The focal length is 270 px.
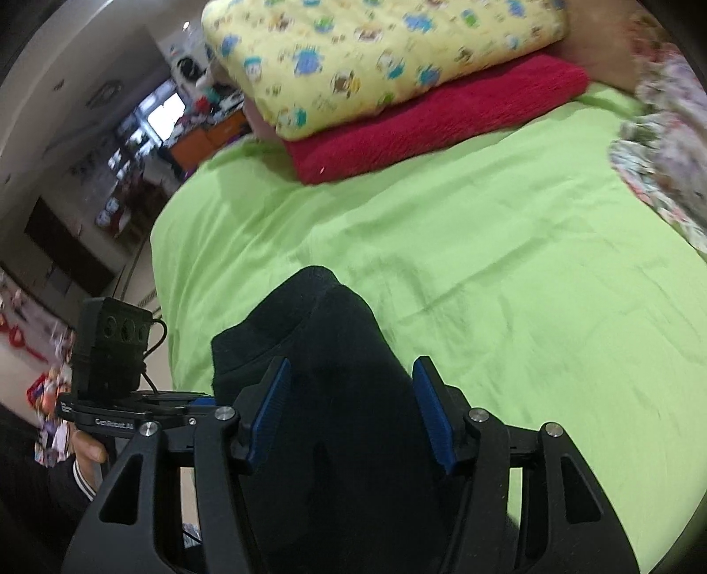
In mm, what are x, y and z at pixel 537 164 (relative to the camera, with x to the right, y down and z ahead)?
(184, -124, 199)

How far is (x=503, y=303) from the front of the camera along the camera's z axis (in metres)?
0.16

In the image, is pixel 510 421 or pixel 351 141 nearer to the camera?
pixel 510 421

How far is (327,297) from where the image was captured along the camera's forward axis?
158 mm

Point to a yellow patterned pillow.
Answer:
[376, 53]

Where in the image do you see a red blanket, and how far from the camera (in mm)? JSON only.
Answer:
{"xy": [433, 128], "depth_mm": 246}

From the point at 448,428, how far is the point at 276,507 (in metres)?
0.12

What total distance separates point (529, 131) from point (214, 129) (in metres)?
2.37

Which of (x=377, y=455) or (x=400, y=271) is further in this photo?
(x=400, y=271)

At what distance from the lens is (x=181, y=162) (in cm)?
179.2

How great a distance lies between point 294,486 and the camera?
122 millimetres

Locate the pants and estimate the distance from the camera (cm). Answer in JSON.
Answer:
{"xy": [336, 398], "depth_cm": 13.7}

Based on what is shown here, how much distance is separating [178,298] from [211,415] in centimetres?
28.5

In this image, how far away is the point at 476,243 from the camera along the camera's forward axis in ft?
0.61

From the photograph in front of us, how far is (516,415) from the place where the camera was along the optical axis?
12.1 cm

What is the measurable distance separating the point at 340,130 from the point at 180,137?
7.379 feet

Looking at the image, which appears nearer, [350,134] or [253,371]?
[253,371]

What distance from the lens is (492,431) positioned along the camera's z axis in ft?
0.21

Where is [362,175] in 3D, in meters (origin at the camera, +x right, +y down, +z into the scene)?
(0.013, -0.130, 0.286)

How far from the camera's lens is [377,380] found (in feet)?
0.43
